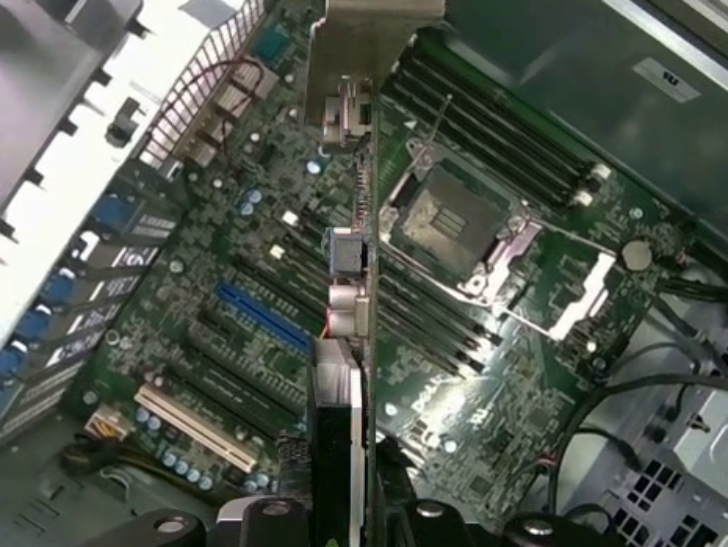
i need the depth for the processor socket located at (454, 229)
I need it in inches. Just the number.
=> 16
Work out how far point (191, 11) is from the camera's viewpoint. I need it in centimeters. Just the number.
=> 24
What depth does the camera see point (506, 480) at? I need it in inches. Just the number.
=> 16
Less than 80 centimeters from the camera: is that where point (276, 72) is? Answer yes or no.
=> Yes.
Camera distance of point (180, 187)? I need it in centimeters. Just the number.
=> 37
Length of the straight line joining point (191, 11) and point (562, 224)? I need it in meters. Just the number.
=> 0.27
